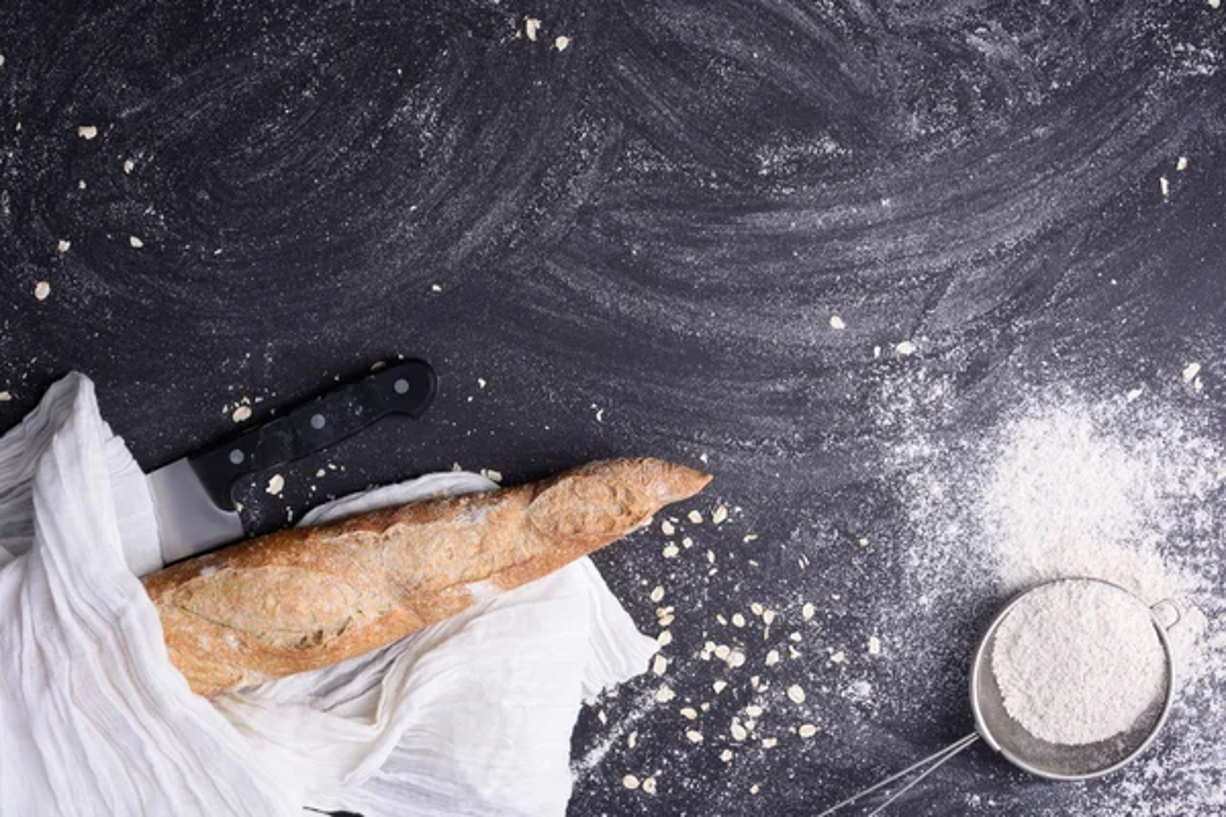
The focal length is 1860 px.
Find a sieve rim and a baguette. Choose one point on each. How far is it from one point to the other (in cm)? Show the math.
Sieve rim: at (985, 666), depth ≈ 91.4 cm
Baguette: at (393, 570), depth ≈ 86.3 cm
Offset across the image ≈ 28.9 cm
Depth offset = 91.4 − 86.3 = 5.1 cm
Distance = √(offset across the image² + depth offset²) = √(28.9² + 5.1²) = 29.3 cm
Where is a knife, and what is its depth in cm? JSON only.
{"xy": [274, 446], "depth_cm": 89.4}
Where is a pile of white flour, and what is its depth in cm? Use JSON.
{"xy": [1079, 662], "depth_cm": 89.5}
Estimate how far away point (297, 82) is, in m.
0.897
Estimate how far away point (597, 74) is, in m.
0.899
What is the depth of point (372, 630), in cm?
86.7
